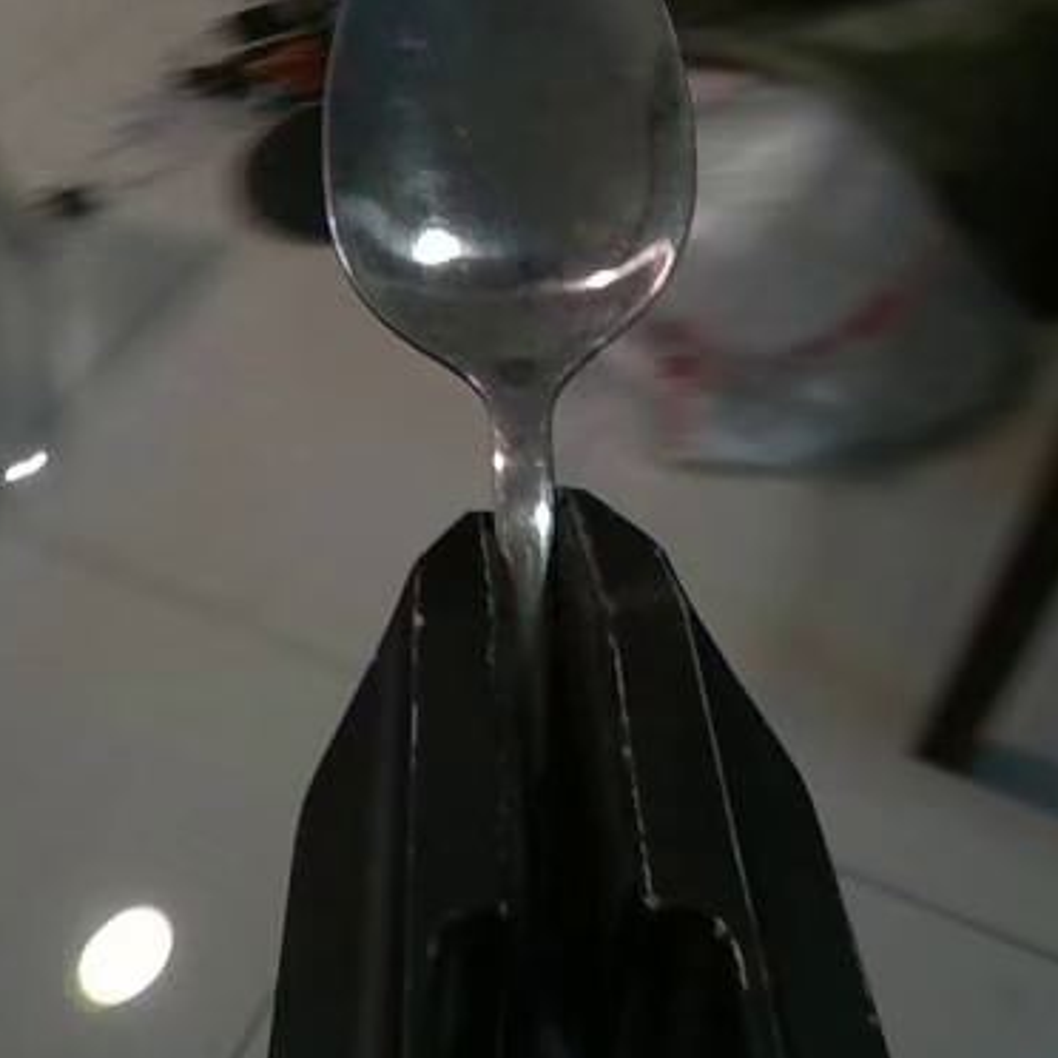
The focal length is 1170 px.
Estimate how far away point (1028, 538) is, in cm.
77.3
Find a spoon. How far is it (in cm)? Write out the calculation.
Pixel: (507, 112)
Edges: (359, 292), (658, 292)
Span in pixels = 658 - 359 = 299 px
Actual span ≈ 3.2 cm
Depth = focal length * actual span / span in pixels = 1170 * 3.2 / 299 = 12.5 cm
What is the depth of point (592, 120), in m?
0.125
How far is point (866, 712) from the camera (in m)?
0.945
